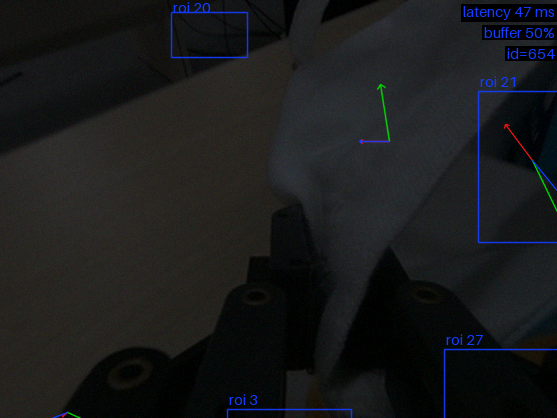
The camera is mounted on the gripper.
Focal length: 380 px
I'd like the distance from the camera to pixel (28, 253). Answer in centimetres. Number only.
28.1
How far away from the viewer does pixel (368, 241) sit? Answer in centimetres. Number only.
8.2
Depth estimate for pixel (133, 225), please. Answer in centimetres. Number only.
29.2
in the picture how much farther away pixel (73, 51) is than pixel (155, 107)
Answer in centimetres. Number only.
179.3
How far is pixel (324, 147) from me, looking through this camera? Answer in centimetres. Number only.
13.9
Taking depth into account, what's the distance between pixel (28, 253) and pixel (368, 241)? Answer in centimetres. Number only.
28.6
